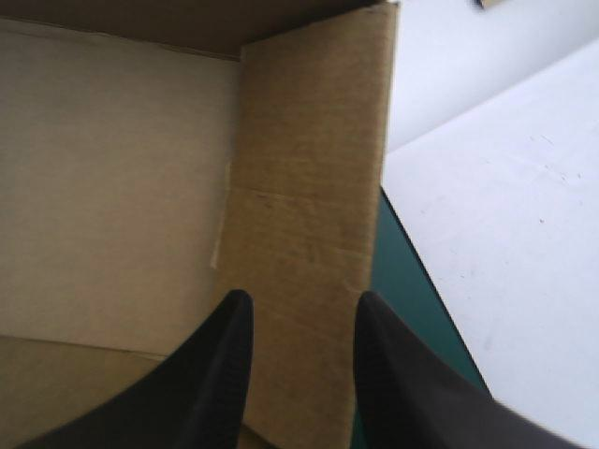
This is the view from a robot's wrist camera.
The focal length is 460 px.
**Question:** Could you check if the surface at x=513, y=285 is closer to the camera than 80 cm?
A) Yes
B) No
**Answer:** A)

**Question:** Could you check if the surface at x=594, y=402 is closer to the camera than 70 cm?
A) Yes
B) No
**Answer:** A)

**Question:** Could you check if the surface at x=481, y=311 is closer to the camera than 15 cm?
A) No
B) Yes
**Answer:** A)

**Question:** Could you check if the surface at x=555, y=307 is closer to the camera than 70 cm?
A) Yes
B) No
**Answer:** A)

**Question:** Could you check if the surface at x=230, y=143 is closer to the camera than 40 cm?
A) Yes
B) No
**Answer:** A)

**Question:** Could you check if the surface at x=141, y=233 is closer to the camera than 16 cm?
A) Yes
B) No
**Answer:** B)

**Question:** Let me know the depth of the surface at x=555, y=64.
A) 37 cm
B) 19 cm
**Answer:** A)

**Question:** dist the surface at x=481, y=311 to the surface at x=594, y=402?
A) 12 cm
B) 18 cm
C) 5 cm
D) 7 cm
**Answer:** A)

